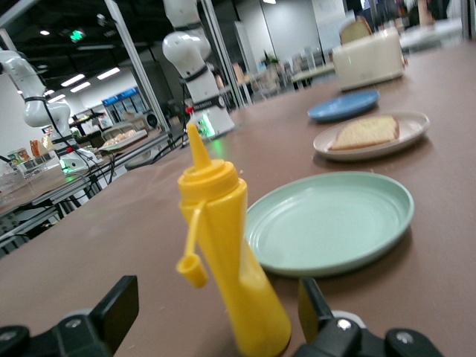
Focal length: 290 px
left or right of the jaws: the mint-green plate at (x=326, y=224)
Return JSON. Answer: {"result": "right"}
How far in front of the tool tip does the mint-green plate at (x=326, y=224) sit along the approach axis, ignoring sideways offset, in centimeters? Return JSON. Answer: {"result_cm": 17.4}
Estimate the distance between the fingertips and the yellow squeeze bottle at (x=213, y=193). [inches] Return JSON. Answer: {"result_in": 2.1}
